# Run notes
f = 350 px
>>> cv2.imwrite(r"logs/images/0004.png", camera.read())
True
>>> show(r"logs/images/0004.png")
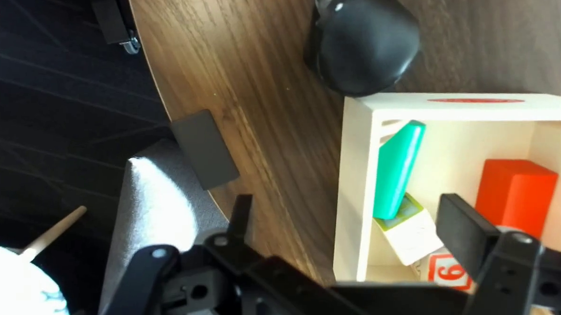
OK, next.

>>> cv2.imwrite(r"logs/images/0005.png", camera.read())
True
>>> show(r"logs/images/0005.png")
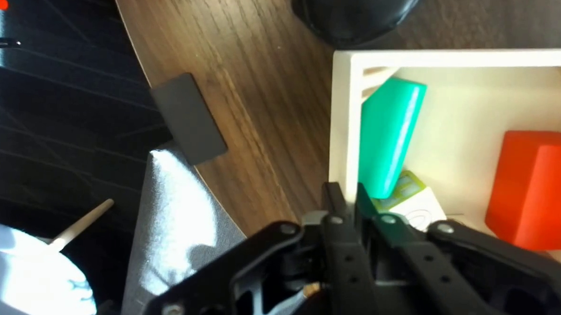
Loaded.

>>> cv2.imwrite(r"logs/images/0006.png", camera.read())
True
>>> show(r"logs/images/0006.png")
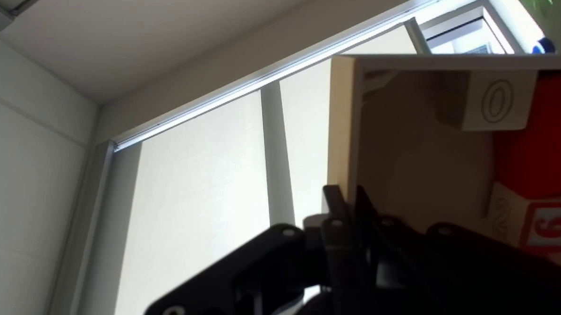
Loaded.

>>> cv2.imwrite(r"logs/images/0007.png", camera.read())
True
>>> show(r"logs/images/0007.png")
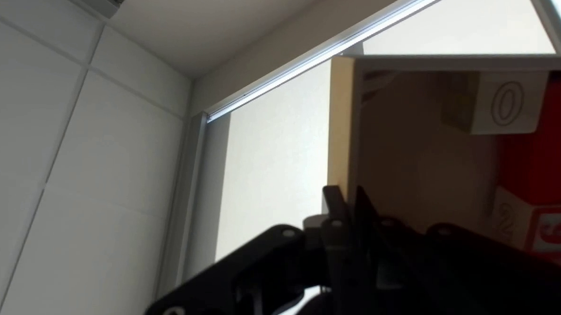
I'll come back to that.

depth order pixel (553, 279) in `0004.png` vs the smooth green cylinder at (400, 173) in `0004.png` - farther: the smooth green cylinder at (400, 173) in `0004.png`
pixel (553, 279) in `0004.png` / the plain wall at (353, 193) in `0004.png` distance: 0.095 metres
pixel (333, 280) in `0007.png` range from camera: 0.089 metres
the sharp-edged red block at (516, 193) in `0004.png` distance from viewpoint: 0.207 metres
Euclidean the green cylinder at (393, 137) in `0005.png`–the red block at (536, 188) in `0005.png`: 0.080 metres
